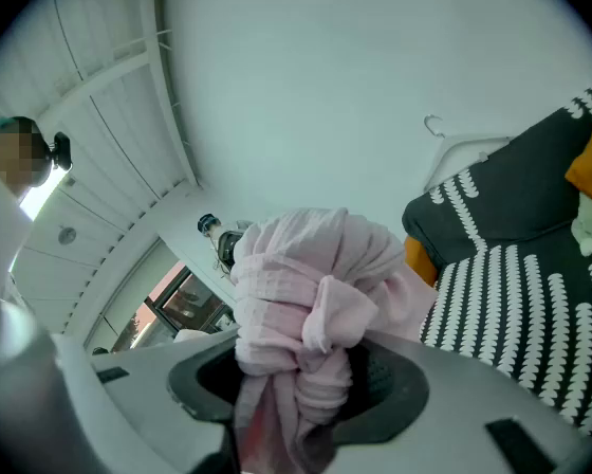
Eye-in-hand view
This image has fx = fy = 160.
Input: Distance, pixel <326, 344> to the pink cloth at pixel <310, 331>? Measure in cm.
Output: 1.0 cm
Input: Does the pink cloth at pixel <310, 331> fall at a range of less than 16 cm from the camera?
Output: yes
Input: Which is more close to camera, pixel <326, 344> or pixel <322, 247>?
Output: pixel <326, 344>
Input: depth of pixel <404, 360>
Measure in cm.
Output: 5.0 cm
